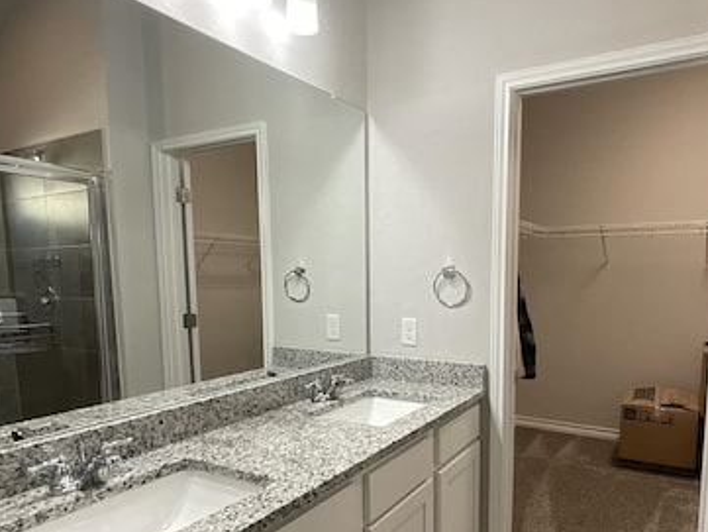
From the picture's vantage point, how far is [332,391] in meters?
2.03

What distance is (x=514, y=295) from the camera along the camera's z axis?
2.09 metres

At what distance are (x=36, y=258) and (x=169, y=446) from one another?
0.59 meters

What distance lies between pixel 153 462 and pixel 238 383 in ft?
1.70

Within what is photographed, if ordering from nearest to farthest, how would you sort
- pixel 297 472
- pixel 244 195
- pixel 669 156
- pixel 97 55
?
pixel 297 472 → pixel 97 55 → pixel 244 195 → pixel 669 156

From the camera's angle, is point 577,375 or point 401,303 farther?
point 577,375

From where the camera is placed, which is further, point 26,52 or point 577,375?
point 577,375

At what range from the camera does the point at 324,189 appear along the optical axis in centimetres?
230

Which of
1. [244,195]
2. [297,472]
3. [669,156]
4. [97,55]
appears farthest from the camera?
[669,156]

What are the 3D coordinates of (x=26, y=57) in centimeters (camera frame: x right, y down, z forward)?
(-74, -46, 136)

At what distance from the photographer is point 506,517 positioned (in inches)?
81.3

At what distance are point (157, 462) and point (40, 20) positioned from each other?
3.54 feet

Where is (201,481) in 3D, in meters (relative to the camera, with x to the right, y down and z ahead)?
(-0.39, 0.56, 1.33)

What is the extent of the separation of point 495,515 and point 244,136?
1763mm

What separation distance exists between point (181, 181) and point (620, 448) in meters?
3.13

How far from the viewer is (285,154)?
2.16 m

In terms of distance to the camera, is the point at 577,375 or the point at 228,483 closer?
the point at 228,483

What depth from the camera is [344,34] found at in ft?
7.45

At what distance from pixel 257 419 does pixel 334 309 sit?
25.3 inches

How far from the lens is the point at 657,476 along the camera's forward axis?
122 inches

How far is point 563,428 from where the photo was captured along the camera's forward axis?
3.99 meters

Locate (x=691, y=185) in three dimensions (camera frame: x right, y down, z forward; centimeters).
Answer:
(228, -53, 353)

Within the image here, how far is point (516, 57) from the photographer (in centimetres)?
204
